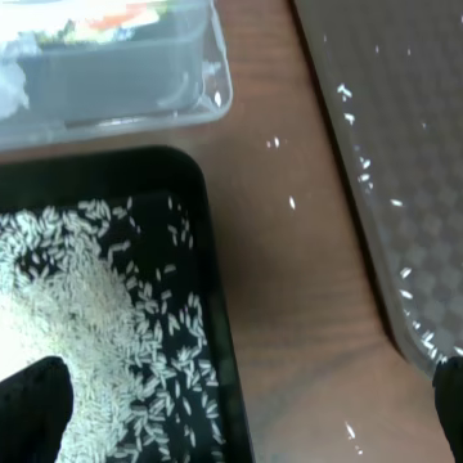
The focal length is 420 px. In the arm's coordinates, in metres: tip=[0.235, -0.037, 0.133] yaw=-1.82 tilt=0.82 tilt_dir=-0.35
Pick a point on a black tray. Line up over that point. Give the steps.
Black tray: pixel (144, 175)
Where the gripper would land: (222, 384)
Offset right in the picture ≈ -0.049 m
Offset up in the picture ≈ 0.114 m
Picture right, in the arm's axes = (cos(yaw), sin(yaw)) = (cos(-1.82), sin(-1.82)) = (-0.247, -0.969)
Picture up, in the arm's axes = (-sin(yaw), cos(yaw)) = (0.969, -0.247)
Move = offset right * picture right + offset up * picture up = -0.049 * (-0.247, -0.969) + 0.114 * (0.969, -0.247) = (0.123, 0.019) m
New position = tip + move = (0.235, -0.037) + (0.123, 0.019) = (0.358, -0.018) m
Distance to move = sqrt(0.123^2 + 0.019^2) = 0.124 m
Lined up already (within 0.02 m)? 0.124 >= 0.02, so no
